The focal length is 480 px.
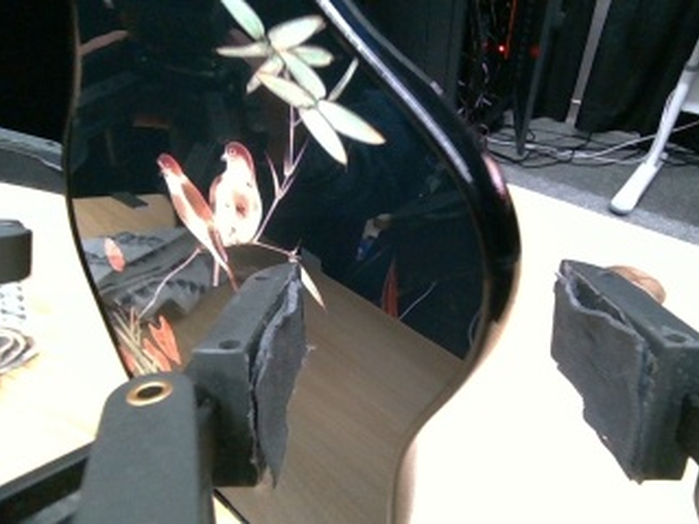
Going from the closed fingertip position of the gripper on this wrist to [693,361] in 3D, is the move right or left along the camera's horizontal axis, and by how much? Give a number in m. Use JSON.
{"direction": "right", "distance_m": 0.031}

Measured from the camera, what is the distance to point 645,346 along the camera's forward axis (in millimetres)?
68

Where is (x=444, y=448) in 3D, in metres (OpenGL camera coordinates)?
(0.052, -0.102, -0.254)

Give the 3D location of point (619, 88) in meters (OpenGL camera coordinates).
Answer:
(1.071, 0.691, -1.793)

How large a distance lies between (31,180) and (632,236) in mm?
418

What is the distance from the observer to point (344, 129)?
86mm

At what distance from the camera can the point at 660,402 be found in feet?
0.218

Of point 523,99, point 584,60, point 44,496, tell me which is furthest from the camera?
point 584,60

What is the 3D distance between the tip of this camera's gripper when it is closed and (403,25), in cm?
150.2

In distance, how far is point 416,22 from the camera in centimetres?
140.4

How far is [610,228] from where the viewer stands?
0.401 m

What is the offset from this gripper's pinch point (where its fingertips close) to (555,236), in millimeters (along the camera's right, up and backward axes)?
(158, 28, -281)

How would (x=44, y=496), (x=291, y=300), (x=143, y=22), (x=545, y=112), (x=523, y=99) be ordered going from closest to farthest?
(x=44, y=496) < (x=291, y=300) < (x=143, y=22) < (x=523, y=99) < (x=545, y=112)

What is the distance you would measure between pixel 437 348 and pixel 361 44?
5.5 cm

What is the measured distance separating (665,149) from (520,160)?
0.570 m

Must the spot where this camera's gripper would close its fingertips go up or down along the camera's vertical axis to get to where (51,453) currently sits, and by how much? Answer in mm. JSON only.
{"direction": "down", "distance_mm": 95}

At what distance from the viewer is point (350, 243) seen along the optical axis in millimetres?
98

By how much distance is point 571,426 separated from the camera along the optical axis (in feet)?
0.850

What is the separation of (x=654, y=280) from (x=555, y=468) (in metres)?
0.191

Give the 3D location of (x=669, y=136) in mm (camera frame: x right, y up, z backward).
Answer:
(1243, 489, -1736)

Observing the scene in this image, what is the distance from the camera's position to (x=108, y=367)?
307 mm

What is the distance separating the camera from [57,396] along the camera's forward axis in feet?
0.959

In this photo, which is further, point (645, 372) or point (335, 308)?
point (335, 308)

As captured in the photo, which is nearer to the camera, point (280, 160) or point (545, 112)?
point (280, 160)

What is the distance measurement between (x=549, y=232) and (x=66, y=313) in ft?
1.236

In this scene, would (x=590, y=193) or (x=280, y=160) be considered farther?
(x=590, y=193)

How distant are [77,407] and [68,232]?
188 millimetres
